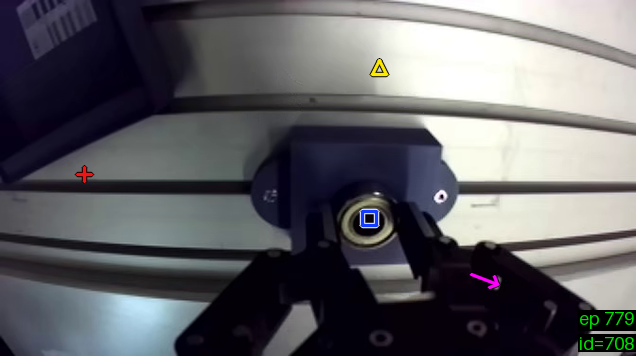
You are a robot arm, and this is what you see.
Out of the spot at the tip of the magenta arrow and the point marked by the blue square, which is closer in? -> Going with the spot at the tip of the magenta arrow.
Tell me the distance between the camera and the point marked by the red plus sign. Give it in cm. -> It's roughly 20.1 cm from the lens.
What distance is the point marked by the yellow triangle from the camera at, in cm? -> The point marked by the yellow triangle sits about 17.5 cm away.
